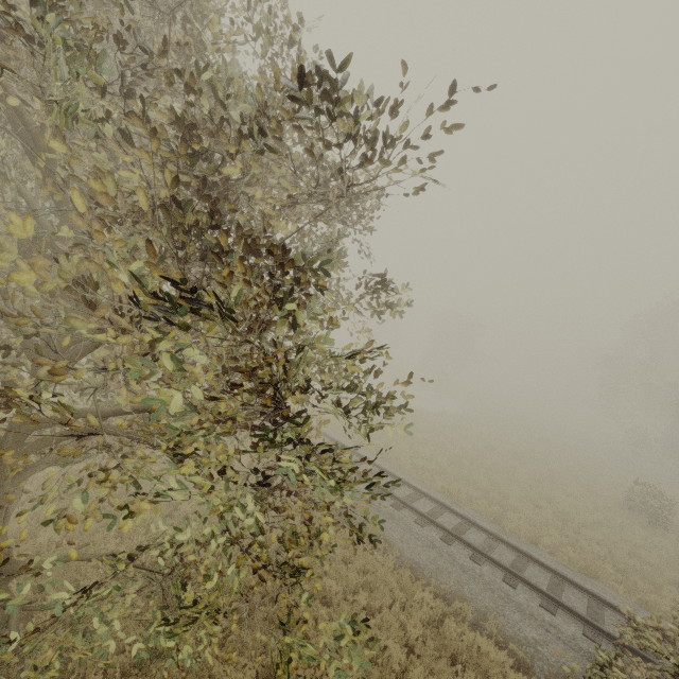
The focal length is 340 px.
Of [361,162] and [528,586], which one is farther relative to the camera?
[528,586]

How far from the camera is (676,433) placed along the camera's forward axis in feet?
106

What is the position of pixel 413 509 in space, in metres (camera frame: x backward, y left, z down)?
(-12.38, -2.69, 6.21)

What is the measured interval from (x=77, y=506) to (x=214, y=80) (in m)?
3.88

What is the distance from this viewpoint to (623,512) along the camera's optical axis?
60.9 ft

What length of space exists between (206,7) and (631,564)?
20.2m

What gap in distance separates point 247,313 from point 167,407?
2.04 metres

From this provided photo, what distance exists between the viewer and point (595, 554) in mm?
13359

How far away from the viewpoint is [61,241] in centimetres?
441

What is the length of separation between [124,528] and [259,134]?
10.2ft

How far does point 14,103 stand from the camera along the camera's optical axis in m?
2.93

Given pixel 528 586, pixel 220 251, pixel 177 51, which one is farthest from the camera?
pixel 528 586

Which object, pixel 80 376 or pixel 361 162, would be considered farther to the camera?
pixel 80 376

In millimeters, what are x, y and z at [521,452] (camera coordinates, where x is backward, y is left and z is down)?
(-25141, -13474, 8367)

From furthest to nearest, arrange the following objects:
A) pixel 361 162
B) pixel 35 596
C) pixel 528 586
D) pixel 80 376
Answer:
pixel 528 586, pixel 35 596, pixel 80 376, pixel 361 162

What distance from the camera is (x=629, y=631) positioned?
6617 millimetres

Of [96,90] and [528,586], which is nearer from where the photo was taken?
[96,90]

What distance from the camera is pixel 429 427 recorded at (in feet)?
86.5

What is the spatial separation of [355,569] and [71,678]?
21.6 ft

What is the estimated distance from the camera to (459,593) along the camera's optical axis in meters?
9.30

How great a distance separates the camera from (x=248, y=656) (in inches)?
258

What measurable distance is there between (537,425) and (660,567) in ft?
83.3

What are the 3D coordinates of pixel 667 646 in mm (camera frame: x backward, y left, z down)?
(-6453, -6241, 5838)
